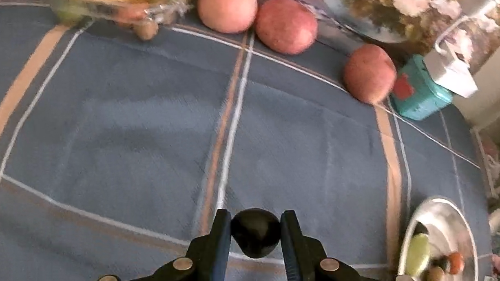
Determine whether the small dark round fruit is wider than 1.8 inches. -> No.
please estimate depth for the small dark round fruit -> Roughly 4.5 inches.
